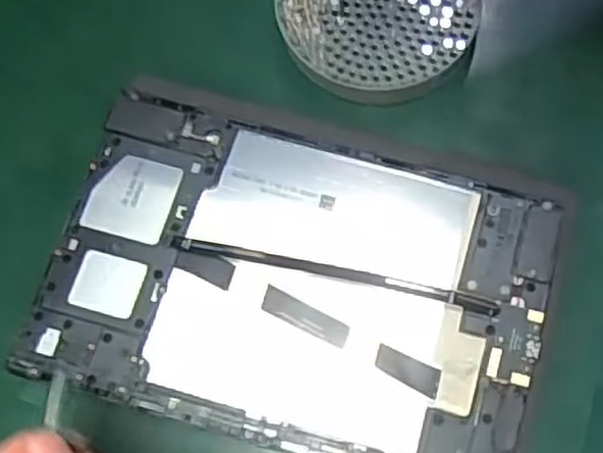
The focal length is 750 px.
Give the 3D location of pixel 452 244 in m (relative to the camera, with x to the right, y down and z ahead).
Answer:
(0.075, 0.009, 0.366)

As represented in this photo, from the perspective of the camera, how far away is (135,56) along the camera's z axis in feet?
1.45

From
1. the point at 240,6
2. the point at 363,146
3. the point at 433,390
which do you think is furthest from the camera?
the point at 240,6

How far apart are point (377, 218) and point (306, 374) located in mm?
83

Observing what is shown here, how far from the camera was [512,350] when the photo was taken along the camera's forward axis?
0.35m

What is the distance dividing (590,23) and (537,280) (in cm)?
17.1

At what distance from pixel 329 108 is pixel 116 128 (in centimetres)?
11.1

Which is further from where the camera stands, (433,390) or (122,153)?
(122,153)

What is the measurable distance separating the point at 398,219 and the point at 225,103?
11.4 centimetres

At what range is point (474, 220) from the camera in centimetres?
36.8

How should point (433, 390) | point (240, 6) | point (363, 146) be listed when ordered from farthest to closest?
1. point (240, 6)
2. point (363, 146)
3. point (433, 390)

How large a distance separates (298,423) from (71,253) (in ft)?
0.46

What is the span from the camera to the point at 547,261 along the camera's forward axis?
0.36 meters

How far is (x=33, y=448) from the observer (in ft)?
1.04

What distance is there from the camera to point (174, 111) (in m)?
0.40

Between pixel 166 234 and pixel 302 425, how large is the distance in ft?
0.38

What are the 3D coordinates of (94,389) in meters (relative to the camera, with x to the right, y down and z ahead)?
(-0.096, 0.076, 0.372)

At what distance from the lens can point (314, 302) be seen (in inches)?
14.47

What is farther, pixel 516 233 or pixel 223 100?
pixel 223 100

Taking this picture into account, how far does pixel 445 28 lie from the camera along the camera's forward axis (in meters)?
0.42

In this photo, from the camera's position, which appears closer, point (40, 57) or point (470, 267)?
point (470, 267)

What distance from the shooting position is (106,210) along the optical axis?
1.298ft

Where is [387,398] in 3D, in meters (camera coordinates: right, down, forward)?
(0.041, 0.081, 0.355)
